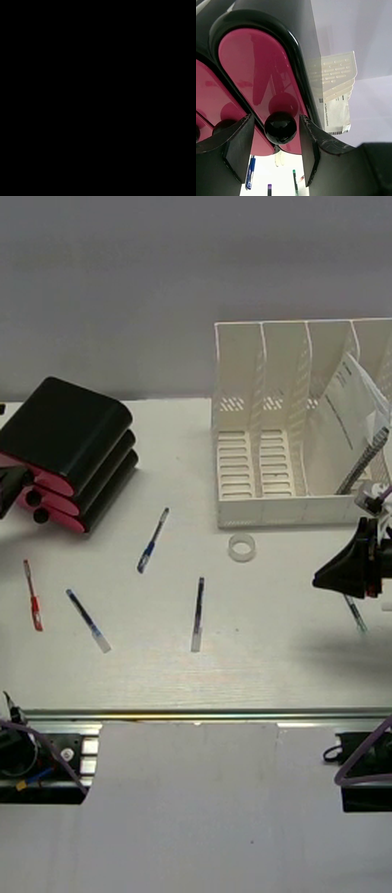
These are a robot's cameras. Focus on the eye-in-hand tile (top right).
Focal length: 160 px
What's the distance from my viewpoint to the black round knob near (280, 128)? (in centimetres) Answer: Around 14.0 centimetres
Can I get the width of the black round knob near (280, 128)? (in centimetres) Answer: Around 2.9 centimetres
